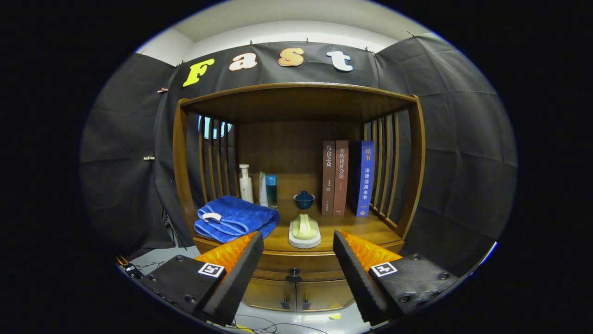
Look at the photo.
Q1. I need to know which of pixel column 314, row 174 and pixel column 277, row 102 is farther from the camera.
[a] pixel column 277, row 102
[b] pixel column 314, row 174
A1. b

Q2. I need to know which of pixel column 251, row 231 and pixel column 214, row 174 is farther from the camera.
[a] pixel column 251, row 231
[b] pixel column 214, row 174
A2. b

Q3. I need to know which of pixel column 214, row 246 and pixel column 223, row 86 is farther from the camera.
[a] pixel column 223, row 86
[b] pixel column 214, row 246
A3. a

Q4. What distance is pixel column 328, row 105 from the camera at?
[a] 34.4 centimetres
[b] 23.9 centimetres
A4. a

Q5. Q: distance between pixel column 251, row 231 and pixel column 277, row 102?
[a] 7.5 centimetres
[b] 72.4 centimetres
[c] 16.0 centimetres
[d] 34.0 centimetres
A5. d

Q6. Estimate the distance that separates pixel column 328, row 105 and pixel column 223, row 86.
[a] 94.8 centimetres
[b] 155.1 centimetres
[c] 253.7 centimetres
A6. a

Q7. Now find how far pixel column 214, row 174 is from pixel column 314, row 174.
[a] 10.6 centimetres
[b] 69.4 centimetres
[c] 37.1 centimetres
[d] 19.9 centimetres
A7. c

